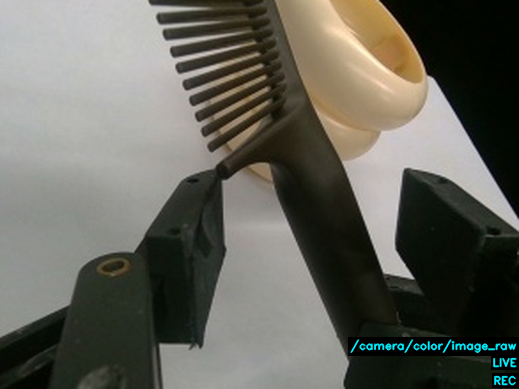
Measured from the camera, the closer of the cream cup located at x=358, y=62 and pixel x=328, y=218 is pixel x=328, y=218.
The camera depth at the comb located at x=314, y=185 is 100 millimeters.
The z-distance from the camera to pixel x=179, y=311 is 76 millimeters.
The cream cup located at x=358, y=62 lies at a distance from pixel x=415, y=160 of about 252 millimeters.
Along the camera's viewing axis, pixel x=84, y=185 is 175 millimeters out.
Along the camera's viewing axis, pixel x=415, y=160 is 400 millimeters out.
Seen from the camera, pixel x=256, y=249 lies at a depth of 215 millimeters.
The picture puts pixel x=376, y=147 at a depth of 365 millimeters.
